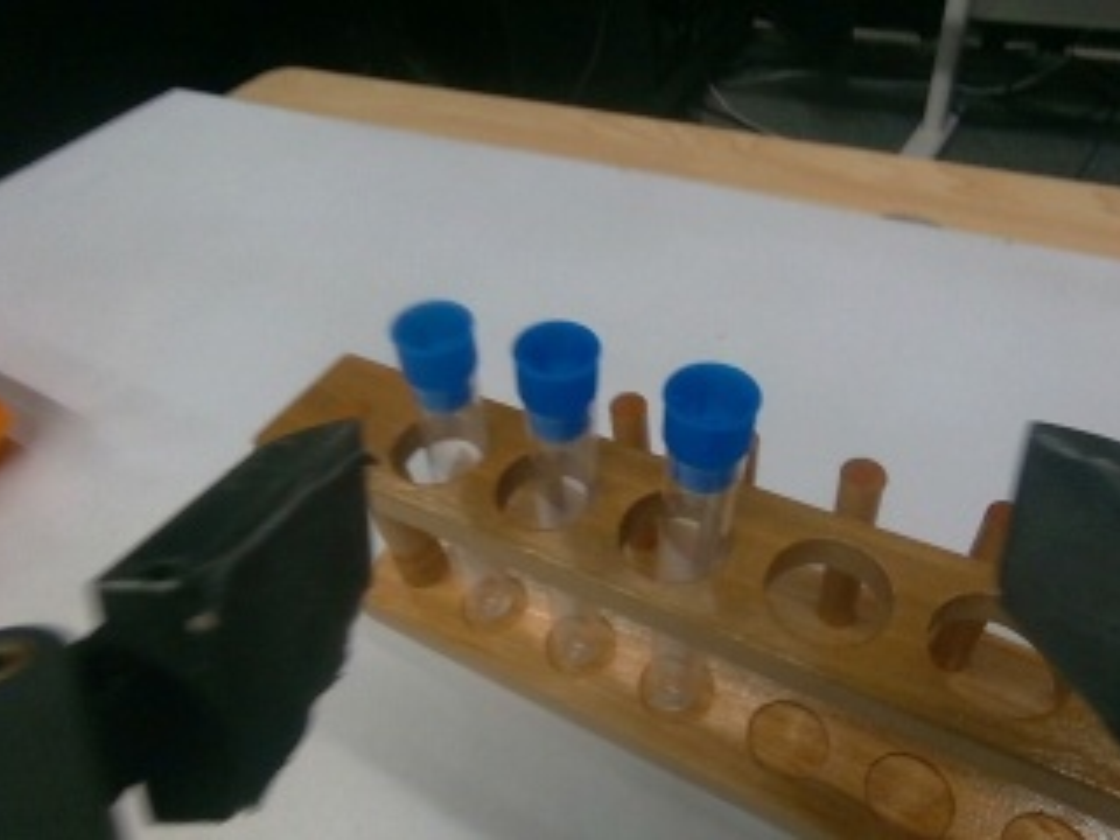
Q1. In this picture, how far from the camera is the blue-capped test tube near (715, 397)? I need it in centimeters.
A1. 12.7

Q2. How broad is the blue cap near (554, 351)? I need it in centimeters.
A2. 1.4

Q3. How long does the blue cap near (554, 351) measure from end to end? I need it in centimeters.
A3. 2.2

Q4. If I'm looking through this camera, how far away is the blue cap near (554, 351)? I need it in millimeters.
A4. 140

